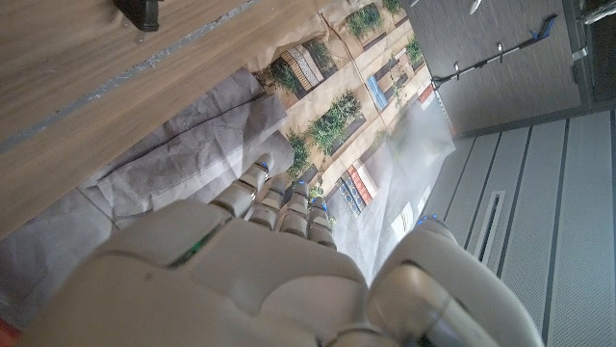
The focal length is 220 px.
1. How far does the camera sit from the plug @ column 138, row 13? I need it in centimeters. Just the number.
15.2
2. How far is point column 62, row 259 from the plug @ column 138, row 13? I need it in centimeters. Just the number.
46.4
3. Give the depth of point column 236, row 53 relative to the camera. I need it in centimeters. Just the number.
43.9
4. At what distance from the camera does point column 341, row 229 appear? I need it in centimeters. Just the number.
69.5
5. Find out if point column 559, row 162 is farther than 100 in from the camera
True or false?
false
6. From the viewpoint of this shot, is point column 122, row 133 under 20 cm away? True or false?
false
